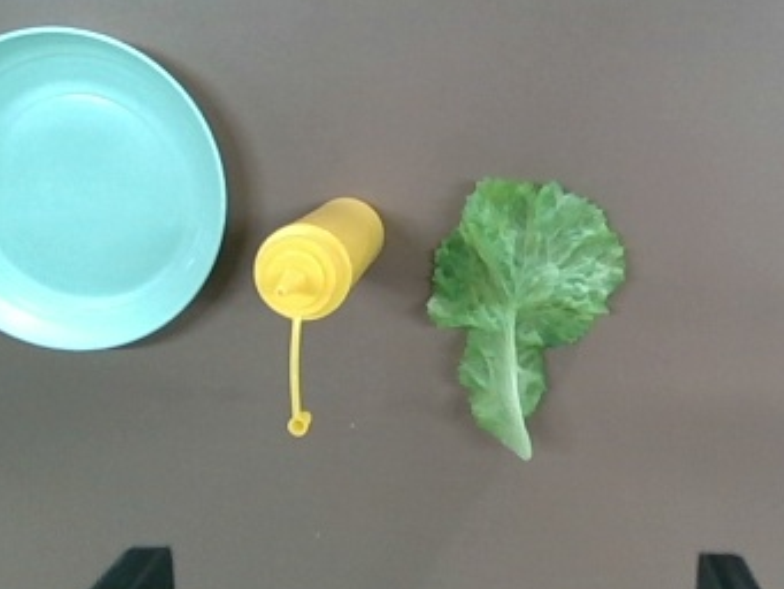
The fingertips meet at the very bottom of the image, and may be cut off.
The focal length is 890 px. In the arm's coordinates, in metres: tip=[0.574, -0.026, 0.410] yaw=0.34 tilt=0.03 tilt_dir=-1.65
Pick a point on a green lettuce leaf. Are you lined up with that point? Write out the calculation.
Green lettuce leaf: at (529, 268)
Where the gripper would land: (486, 254)
Error right in the picture ≈ 0.026 m
Error up in the picture ≈ -0.009 m
Picture right, in the arm's axes = (cos(yaw), sin(yaw)) = (cos(0.34), sin(0.34)) = (0.943, 0.333)
Picture up, in the arm's axes = (-sin(yaw), cos(yaw)) = (-0.333, 0.943)
Move = error right × picture right + error up × picture up = 0.026 × (0.943, 0.333) + (-0.009) × (-0.333, 0.943) = (0.028, 0.000) m
Target = tip + move = (0.574, -0.026) + (0.028, 0.000) = (0.602, -0.026) m
Length of the move = √(0.028² + 0.000²) = 0.028 m
Lined up (within 0.02 m)? 0.028 ≥ 0.02, so no
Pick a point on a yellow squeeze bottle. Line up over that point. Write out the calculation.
Yellow squeeze bottle: at (316, 258)
Where the gripper would land: (486, 254)
Error right in the picture ≈ -0.080 m
Error up in the picture ≈ 0.018 m
Picture right, in the arm's axes = (cos(yaw), sin(yaw)) = (cos(0.34), sin(0.34)) = (0.943, 0.333)
Picture up, in the arm's axes = (-sin(yaw), cos(yaw)) = (-0.333, 0.943)
Move = error right × picture right + error up × picture up = -0.080 × (0.943, 0.333) + 0.018 × (-0.333, 0.943) = (-0.081, -0.010) m
Target = tip + move = (0.574, -0.026) + (-0.081, -0.010) = (0.493, -0.036) m
Length of the move = √((-0.081)² + (-0.010)²) = 0.082 m
Lined up before moving (within 0.02 m)? 0.082 ≥ 0.02, so no
